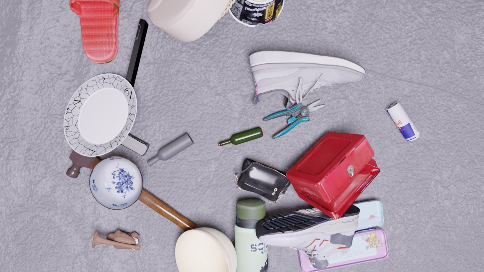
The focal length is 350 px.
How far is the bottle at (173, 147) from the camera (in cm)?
79.0
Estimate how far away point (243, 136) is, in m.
0.788
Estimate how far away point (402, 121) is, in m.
0.797
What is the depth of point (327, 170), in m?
0.683
